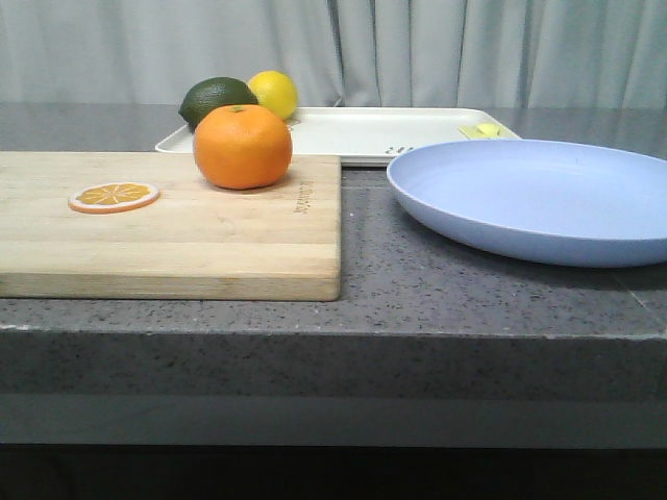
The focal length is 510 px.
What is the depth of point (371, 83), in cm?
81.4
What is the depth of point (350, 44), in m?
0.789
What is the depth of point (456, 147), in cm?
45.7
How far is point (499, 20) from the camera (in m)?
0.800
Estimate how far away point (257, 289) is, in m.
0.264
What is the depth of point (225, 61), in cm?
80.9
